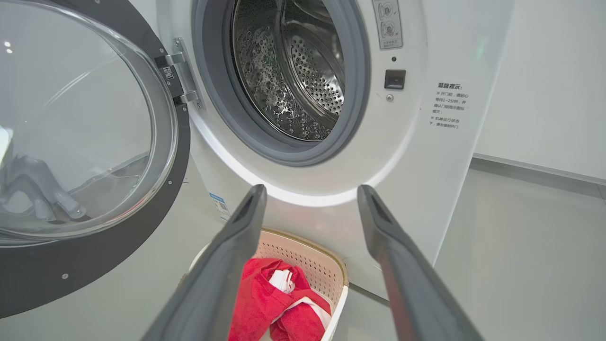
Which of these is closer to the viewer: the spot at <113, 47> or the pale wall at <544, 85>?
spot at <113, 47>

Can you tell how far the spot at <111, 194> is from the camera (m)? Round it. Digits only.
0.37

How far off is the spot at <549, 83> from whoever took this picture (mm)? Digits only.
567

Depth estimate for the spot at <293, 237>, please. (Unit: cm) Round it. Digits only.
48

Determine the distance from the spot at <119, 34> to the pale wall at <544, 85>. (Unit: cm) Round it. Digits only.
94

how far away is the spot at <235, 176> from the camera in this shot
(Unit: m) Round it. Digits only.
0.50

